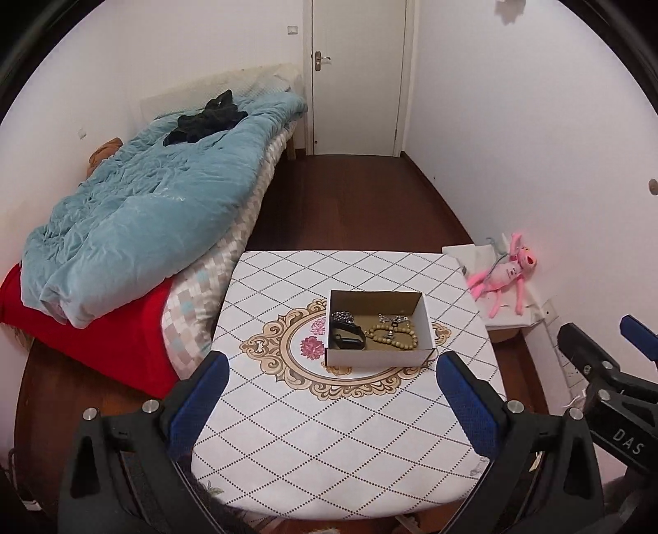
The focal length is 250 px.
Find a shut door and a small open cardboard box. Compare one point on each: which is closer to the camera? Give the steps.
Shut door: pixel (356, 78), depth ≈ 165.5 cm
Small open cardboard box: pixel (381, 355), depth ≈ 38.4 cm
Compare the depths: 38.4 < 165.5
Closer to the camera: small open cardboard box
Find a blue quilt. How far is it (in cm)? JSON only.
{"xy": [144, 214], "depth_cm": 45.3}
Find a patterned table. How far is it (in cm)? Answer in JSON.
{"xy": [329, 431], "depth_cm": 34.5}
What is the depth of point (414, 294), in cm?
45.0
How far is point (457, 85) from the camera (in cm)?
104.7
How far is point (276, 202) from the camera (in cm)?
160.3
